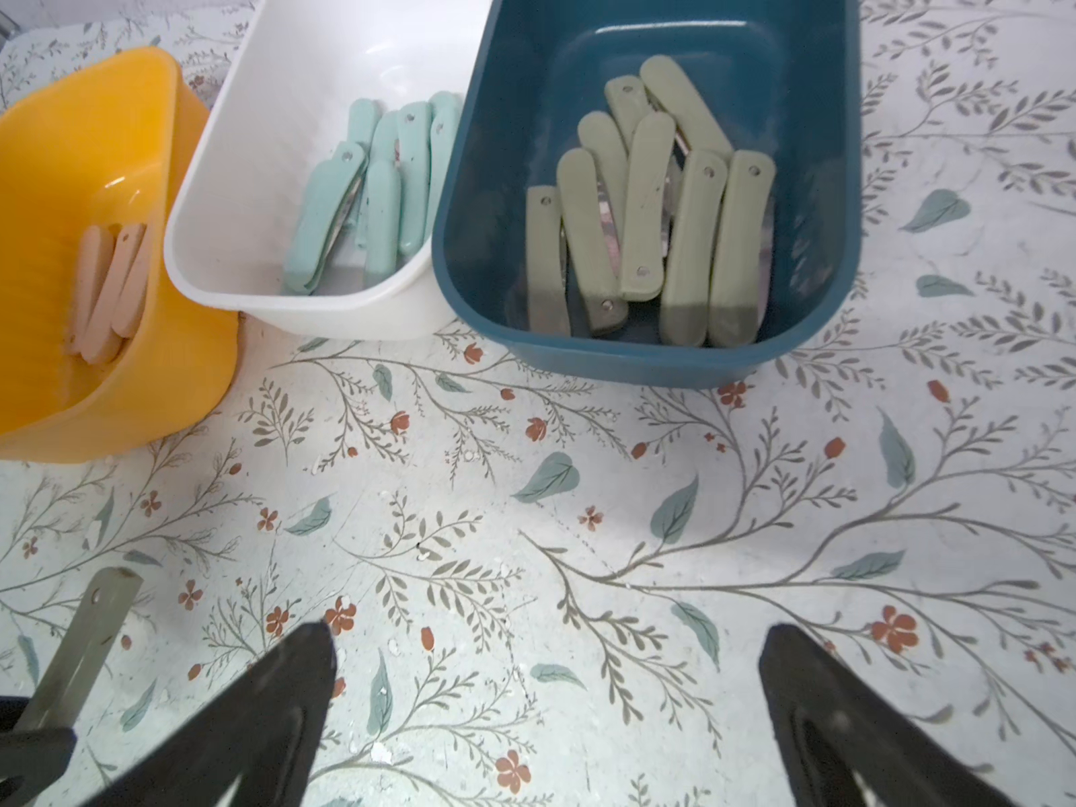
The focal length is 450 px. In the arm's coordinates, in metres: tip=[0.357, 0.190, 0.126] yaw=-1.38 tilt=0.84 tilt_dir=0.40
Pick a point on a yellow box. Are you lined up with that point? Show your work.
Yellow box: pixel (13, 393)
Where the gripper would land if lowered vertically: (608, 612)
Offset right in the image ≈ -0.364 m
Offset up in the image ≈ 0.111 m
Image right, in the arm's axes = (cos(yaw), sin(yaw)) = (cos(-1.38), sin(-1.38)) = (0.190, -0.982)
Image up, in the arm's axes = (-sin(yaw), cos(yaw)) = (0.982, 0.190)
Move = offset right × image right + offset up × image up = -0.364 × (0.190, -0.982) + 0.111 × (0.982, 0.190) = (0.040, 0.379) m
New position = tip + move = (0.357, 0.190) + (0.040, 0.379) = (0.397, 0.569) m
Distance to move = √(0.040² + 0.379²) = 0.381 m
Lined up (within 0.02 m)? 0.381 ≥ 0.02, so no
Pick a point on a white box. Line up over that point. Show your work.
White box: pixel (300, 307)
Where the gripper would land if lowered vertically: (608, 612)
Offset right in the image ≈ -0.127 m
Offset up in the image ≈ 0.120 m
Image right, in the arm's axes = (cos(yaw), sin(yaw)) = (cos(-1.38), sin(-1.38)) = (0.190, -0.982)
Image up, in the arm's axes = (-sin(yaw), cos(yaw)) = (0.982, 0.190)
Move = offset right × image right + offset up × image up = -0.127 × (0.190, -0.982) + 0.120 × (0.982, 0.190) = (0.094, 0.148) m
New position = tip + move = (0.357, 0.190) + (0.094, 0.148) = (0.451, 0.338) m
Distance to move = √(0.094² + 0.148²) = 0.175 m
Lined up before the move (within 0.02 m)? 0.175 ≥ 0.02, so no
